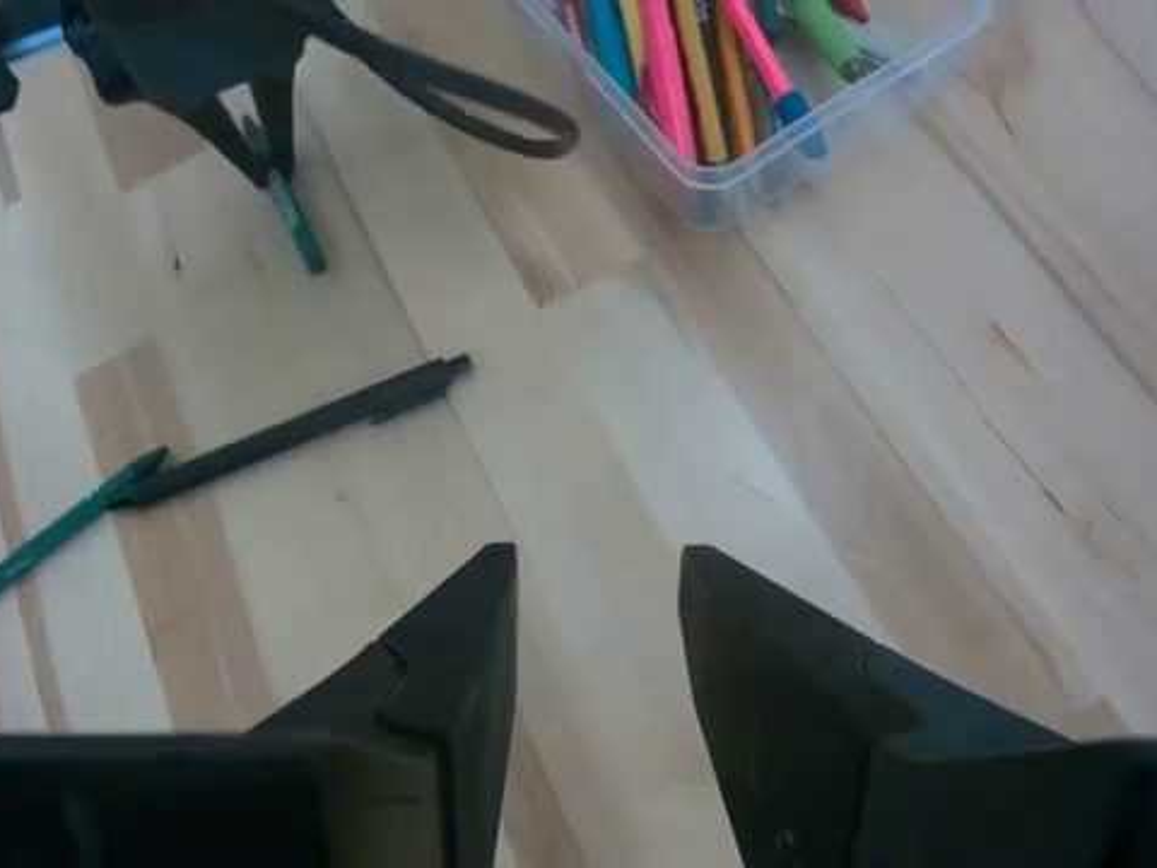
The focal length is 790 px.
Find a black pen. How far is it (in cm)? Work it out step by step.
Pixel: (413, 386)
Opposite edges: (117, 507), (470, 366)
Span in the image = sqrt((470 - 117)**2 + (507 - 366)**2) = 380 px
Actual span ~ 14.3 cm
Depth = focal length * actual span / span in the image = 790 * 14.3 / 380 = 29.7 cm
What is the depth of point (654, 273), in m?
0.29
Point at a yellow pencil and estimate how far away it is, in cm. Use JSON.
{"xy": [712, 136], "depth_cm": 27.9}
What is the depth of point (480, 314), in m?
0.29
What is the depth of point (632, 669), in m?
0.25
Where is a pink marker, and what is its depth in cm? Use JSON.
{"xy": [664, 71], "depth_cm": 27.9}
